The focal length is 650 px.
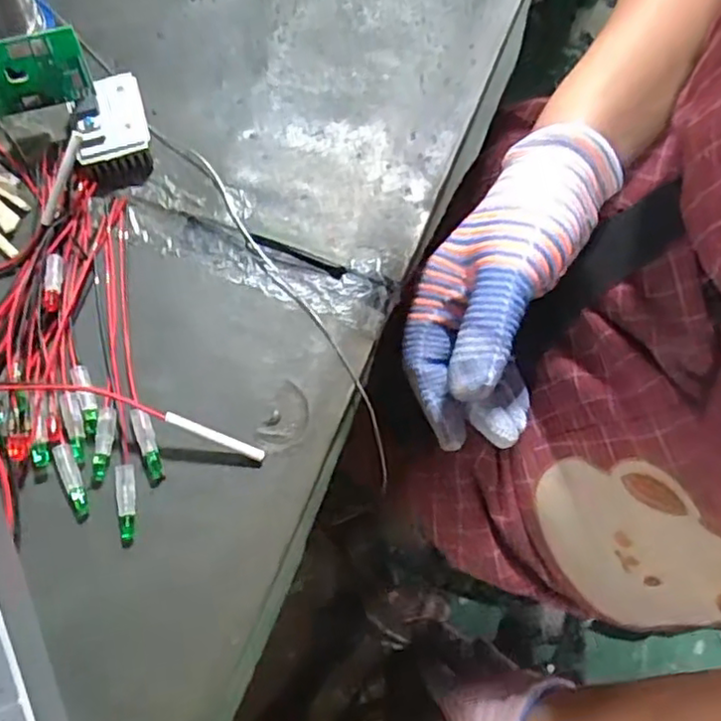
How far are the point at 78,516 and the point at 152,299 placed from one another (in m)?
0.095

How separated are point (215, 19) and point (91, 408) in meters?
0.214

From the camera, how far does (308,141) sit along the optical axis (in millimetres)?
309

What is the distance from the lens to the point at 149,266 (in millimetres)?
278

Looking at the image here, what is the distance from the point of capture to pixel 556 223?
298mm

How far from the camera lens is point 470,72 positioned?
1.110ft

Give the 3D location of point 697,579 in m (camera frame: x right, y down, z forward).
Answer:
(0.165, 0.110, 0.350)

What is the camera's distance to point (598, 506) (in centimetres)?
35.9

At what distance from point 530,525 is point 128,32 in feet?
1.127

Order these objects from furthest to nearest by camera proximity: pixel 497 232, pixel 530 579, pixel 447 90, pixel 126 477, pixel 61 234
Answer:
pixel 530 579
pixel 447 90
pixel 497 232
pixel 61 234
pixel 126 477

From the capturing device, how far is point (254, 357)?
0.884 ft

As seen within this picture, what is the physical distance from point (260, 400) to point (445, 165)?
14.4 centimetres

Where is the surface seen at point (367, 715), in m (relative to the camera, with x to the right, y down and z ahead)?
(0.002, 0.441, 0.816)

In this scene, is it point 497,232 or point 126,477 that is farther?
point 497,232

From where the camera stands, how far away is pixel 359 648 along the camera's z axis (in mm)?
915

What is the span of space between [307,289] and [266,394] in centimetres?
5.0

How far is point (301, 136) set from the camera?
0.309m

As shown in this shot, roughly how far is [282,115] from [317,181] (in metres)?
0.041

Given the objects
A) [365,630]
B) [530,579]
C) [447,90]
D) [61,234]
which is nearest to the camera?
[61,234]

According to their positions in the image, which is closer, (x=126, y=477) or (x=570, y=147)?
(x=126, y=477)

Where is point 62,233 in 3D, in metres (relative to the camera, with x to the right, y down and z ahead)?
(-0.130, -0.055, 0.267)

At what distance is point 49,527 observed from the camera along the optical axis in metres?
0.230

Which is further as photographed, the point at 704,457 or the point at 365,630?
the point at 365,630
